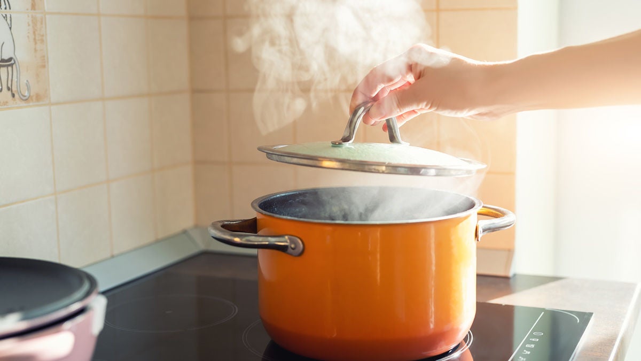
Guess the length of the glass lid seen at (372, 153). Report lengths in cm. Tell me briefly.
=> That's around 21.1 cm.
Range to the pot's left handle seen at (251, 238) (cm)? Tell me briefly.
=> Estimated at 94.8 cm.
